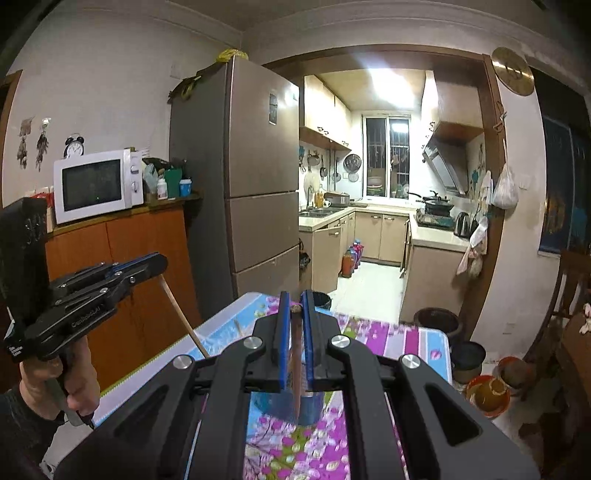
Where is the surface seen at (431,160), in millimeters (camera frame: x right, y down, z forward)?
(1632, -1015, 2254)

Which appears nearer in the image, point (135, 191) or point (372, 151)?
point (135, 191)

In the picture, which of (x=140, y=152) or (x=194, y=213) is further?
(x=194, y=213)

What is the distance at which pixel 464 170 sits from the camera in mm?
1621

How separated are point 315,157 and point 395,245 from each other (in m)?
1.643

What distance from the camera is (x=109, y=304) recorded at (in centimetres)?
10.8

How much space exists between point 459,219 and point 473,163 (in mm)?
539

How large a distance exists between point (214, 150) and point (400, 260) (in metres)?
2.805

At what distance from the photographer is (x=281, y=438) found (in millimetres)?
323

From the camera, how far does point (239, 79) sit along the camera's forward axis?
31.79 inches

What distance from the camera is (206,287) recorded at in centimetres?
117.9

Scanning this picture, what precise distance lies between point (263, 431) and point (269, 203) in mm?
1014

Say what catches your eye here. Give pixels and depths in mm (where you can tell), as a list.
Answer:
- orange cabinet (122, 259)
- microwave (96, 185)
- tall fridge (255, 185): 1045 mm
- floral striped cloth (388, 338): 611 mm
- dark chopstick (296, 377)

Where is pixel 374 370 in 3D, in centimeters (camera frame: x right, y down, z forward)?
(2.5, 4.1, 6.2)

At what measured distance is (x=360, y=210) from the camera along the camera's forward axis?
10.112 feet

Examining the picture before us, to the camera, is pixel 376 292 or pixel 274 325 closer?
pixel 274 325

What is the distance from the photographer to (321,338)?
84mm

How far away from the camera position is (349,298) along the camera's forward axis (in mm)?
2262
